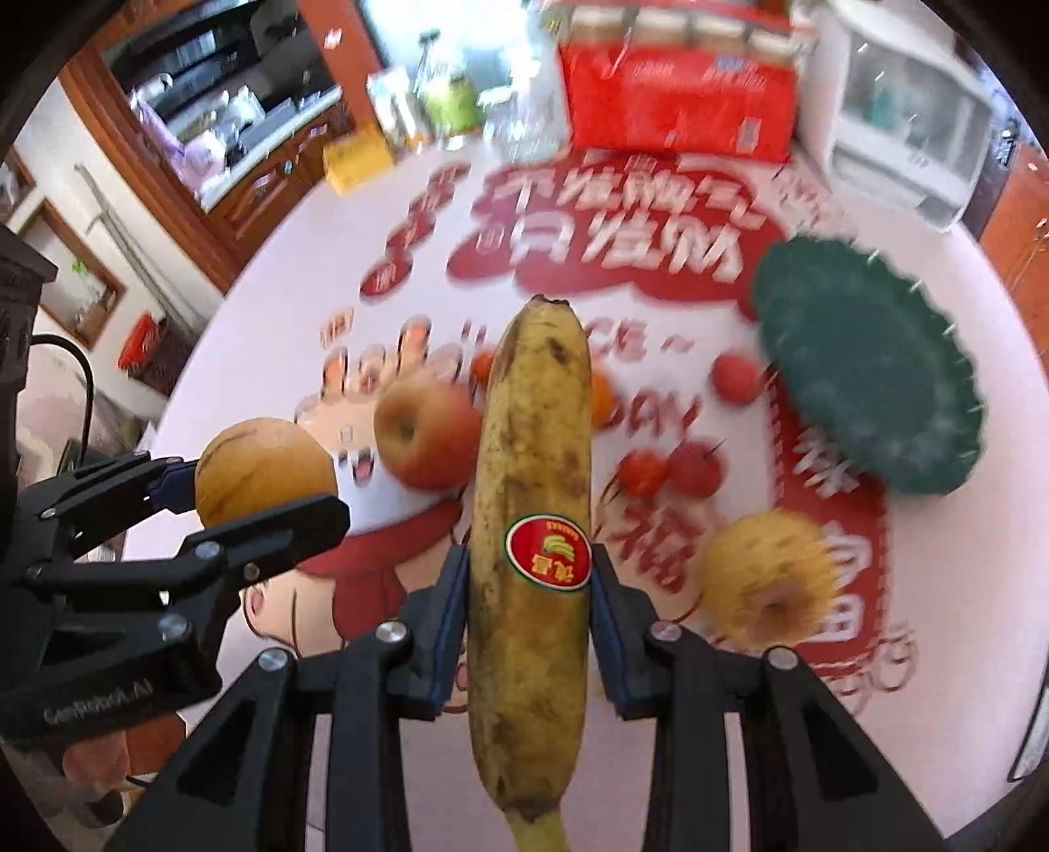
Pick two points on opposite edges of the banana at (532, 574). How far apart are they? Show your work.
True size ≈ 3.1 cm
Endpoints: (470, 573), (588, 575)
Size in the image = √((588 - 470)² + (575 - 573)²) = 118 px
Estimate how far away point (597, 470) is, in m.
0.228
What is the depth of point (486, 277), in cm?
31.4
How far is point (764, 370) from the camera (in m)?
0.232
